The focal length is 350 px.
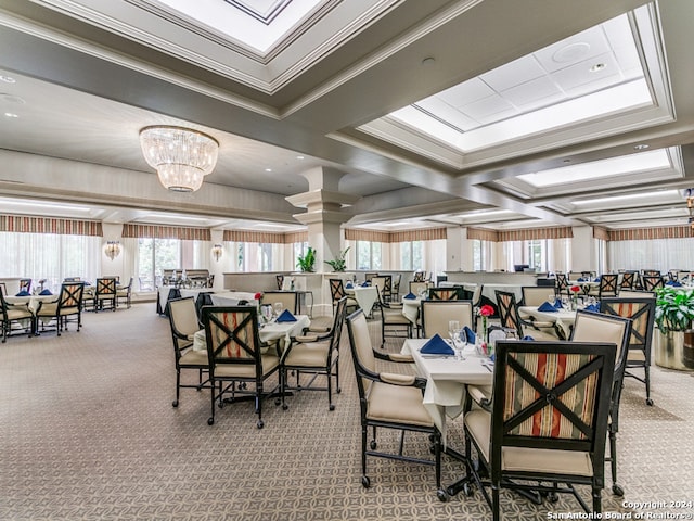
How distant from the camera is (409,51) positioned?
8.07 ft

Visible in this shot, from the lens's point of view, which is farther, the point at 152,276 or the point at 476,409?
the point at 152,276

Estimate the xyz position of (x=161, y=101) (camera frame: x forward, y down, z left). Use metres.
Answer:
(3.09, -1.42, 1.66)

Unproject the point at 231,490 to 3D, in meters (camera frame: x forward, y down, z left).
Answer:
(2.00, 1.33, 0.67)

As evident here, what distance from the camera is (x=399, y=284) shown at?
33.8ft

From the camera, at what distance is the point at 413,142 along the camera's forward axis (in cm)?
468

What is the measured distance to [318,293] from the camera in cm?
716

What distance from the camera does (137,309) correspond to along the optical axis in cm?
1035

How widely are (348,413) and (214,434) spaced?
109 centimetres

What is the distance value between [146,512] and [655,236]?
17.6m

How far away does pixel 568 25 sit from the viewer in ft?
7.33

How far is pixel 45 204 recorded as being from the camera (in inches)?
374

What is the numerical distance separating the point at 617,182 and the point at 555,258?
878 cm

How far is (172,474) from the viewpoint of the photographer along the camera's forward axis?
2148 mm

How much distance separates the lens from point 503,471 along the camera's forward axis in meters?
1.48

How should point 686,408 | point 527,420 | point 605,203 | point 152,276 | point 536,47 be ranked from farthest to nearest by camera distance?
point 152,276 > point 605,203 > point 686,408 > point 536,47 > point 527,420

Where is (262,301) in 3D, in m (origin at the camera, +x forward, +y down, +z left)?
(4.27, 0.50, 1.04)

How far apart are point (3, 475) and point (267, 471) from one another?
1.64m

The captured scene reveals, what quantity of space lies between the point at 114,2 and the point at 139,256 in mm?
11768

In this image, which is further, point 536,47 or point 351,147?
point 351,147

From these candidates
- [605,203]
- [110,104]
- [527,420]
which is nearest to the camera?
[527,420]

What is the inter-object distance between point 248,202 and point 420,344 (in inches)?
285

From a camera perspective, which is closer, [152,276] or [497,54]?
[497,54]
